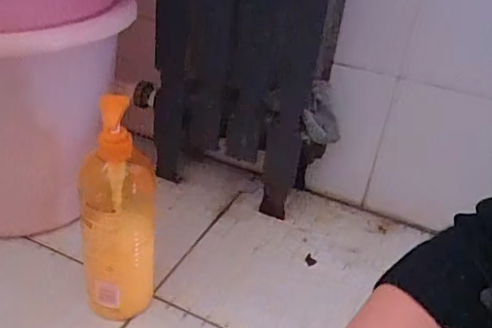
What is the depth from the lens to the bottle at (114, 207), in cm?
58.6
